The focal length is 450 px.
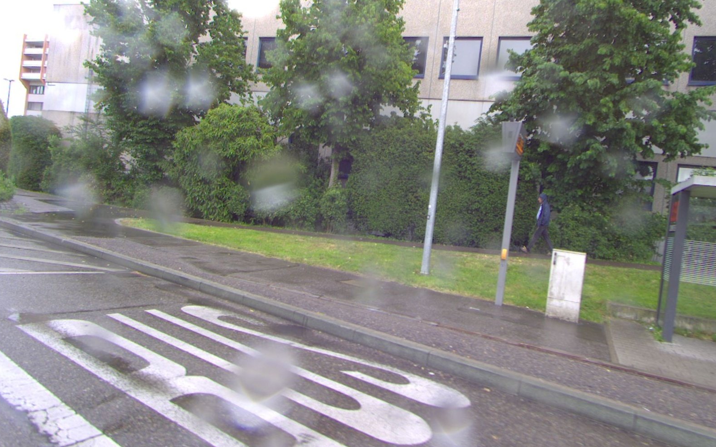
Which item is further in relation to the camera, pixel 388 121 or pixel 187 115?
pixel 187 115

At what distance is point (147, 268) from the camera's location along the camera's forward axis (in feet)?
26.4

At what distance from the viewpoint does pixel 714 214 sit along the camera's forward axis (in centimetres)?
1216

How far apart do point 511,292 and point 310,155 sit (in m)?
13.4

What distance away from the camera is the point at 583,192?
1339 cm

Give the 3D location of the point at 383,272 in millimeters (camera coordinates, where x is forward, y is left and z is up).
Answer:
(10098, -580, -1071)

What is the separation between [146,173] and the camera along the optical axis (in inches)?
881

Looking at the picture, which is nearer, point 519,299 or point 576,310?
point 576,310

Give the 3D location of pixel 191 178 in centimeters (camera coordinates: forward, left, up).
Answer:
(1841, 666, 174)

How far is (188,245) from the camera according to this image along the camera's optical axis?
11.6 m

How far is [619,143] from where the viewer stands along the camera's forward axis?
1215 cm

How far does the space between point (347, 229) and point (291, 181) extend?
2.96 metres

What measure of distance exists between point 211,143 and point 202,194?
7.09 ft

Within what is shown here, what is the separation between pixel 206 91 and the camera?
19.2 metres

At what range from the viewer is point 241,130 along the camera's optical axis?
16.6 metres

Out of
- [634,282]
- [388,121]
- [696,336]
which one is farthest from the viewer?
[388,121]

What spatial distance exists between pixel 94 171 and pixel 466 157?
17.7 m

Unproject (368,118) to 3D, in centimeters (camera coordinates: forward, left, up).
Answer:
(1623, -41, 369)

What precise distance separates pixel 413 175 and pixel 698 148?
881cm

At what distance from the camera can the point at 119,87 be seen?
1998 centimetres

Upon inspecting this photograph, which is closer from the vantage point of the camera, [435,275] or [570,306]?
[570,306]

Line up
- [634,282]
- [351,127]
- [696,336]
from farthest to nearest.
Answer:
[351,127] → [634,282] → [696,336]

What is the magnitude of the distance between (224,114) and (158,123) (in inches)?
184
